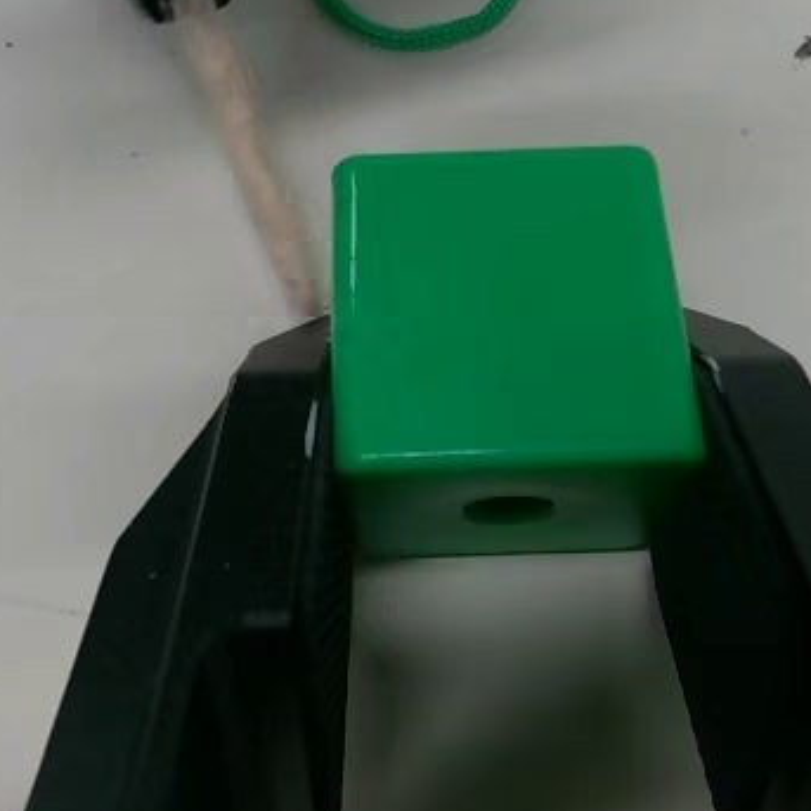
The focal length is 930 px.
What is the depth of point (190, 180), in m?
0.111
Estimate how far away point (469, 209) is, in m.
0.073
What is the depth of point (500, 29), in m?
0.123
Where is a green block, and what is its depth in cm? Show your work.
Position in the image: (507, 315)
Edges: (334, 360), (689, 344)
Apparent size = √((689 - 334)² + (360 - 344)²) = 355 px
Real size ≈ 2.6 cm
Distance from the camera = focal length · real size / apparent size = 930 · 2.6 / 355 = 6.8 cm
